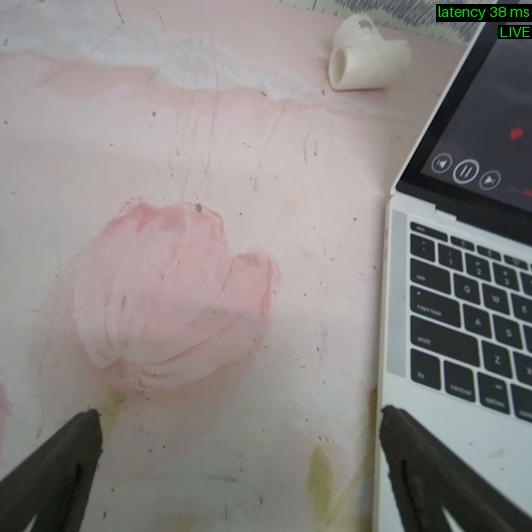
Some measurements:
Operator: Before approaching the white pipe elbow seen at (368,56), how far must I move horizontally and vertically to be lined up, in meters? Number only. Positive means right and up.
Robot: [0.105, 0.116]
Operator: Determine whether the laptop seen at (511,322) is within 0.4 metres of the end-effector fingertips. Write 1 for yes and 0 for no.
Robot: 1
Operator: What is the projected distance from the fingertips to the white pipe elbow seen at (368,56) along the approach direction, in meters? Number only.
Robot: 0.227
